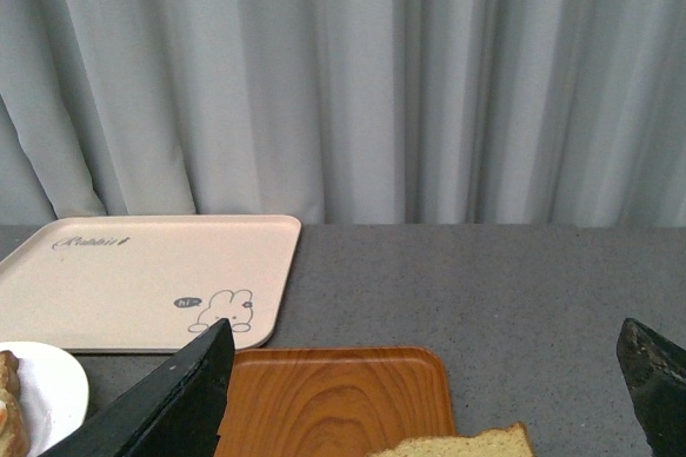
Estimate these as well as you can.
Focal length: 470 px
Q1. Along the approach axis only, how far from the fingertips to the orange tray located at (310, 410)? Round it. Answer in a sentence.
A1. Moving straight along its axis, the tool tip reaches the level of the orange tray located at (310, 410) after 8 in.

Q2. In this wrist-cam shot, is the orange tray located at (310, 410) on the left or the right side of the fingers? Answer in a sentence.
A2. The orange tray located at (310, 410) lies to the gripper's left.

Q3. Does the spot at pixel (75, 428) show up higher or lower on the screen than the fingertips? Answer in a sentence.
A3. In the image, the spot at pixel (75, 428) appears lower than the fingertips.

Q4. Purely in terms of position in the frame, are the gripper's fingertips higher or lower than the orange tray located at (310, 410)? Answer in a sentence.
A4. The gripper's fingertips are higher in the frame.

